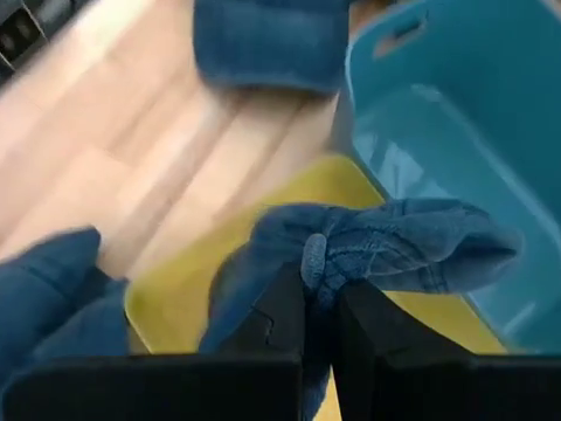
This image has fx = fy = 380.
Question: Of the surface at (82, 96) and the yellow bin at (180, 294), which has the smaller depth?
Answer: the yellow bin at (180, 294)

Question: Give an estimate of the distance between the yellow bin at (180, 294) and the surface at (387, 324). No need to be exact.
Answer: 8 in

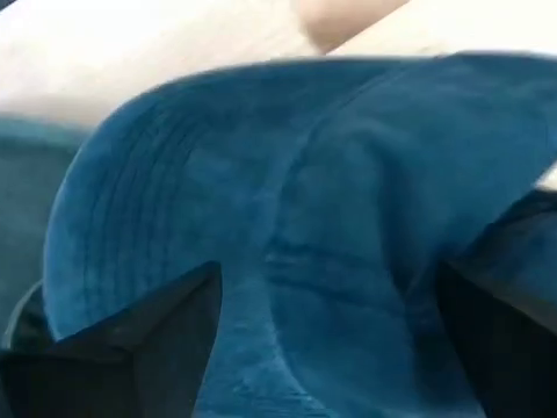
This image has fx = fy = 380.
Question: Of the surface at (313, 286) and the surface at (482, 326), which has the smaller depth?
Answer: the surface at (482, 326)

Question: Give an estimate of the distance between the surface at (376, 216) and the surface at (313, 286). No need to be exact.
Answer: 1 in

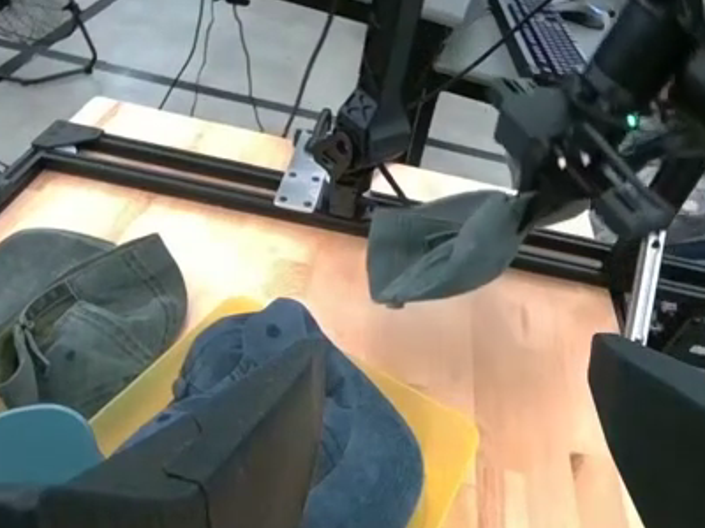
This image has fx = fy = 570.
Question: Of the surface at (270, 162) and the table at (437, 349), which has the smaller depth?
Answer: the table at (437, 349)

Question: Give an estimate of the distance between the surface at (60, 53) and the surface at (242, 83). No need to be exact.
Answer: 32 in

